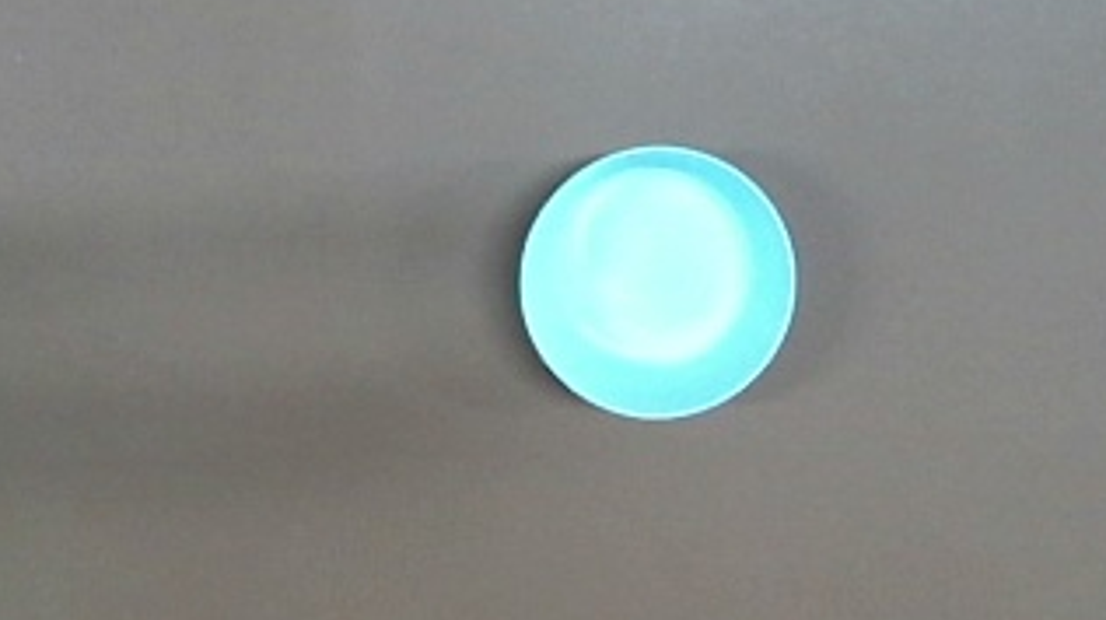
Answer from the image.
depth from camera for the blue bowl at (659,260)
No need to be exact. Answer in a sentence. The blue bowl at (659,260) lies at roughly 61 cm from the camera.
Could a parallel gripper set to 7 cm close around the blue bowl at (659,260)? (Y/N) N
